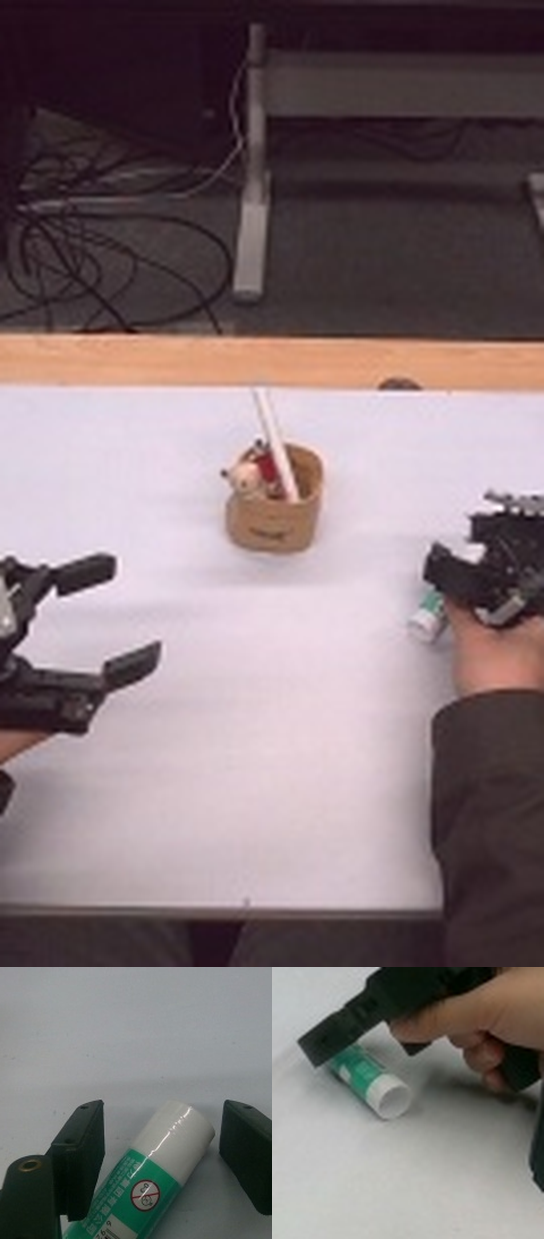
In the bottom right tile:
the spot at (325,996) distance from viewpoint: 0.52 m
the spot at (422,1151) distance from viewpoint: 0.34 m
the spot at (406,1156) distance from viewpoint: 0.33 m
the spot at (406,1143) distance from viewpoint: 0.34 m
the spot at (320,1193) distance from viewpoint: 0.30 m
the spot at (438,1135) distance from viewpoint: 0.35 m
